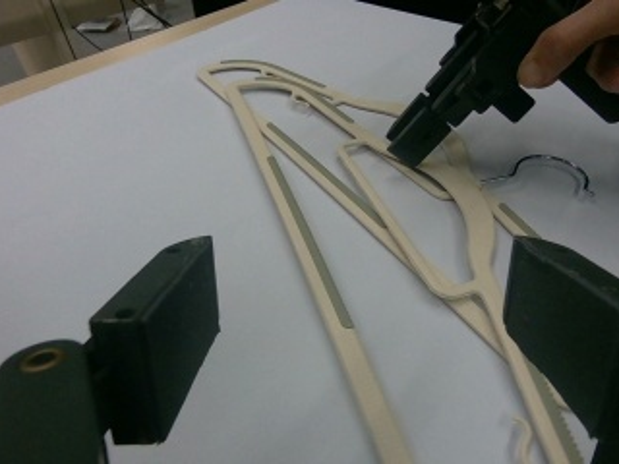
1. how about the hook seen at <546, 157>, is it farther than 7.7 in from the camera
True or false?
True.
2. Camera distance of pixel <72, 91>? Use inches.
~15.4 in.
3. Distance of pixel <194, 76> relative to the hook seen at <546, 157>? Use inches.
~12.8 in.
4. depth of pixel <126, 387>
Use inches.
~2.8 in.
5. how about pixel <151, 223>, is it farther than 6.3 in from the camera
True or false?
True.
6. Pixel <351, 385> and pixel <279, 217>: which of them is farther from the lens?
Pixel <279, 217>.
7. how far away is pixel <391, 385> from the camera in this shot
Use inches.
~7.4 in.
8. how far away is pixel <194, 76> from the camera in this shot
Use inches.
~16.3 in.
